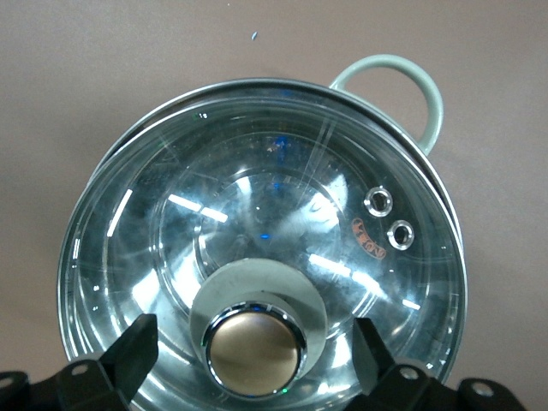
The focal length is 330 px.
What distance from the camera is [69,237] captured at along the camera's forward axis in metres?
0.194

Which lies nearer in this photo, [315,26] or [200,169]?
[200,169]

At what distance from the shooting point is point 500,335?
1.122 feet

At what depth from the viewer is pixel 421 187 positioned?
0.185 m

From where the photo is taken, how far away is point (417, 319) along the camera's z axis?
213 mm

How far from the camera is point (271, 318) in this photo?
0.136m

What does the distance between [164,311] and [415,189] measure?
0.195m

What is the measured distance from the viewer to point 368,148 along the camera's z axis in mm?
195

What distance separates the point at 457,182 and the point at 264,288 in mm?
250

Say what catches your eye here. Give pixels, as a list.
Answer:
- glass lid (258, 232)

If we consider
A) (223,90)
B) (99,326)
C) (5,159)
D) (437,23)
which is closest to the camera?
(223,90)

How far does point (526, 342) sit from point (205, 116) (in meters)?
0.388

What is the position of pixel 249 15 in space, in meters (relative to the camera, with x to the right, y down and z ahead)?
(-0.024, -0.173, 0.295)

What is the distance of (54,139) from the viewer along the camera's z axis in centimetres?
31.9

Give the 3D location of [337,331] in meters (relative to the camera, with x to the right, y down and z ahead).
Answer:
(0.047, 0.094, 0.254)

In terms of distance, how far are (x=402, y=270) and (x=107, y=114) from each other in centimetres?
29.3

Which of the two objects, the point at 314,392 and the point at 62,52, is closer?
the point at 314,392

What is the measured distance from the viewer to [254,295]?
14.6 centimetres
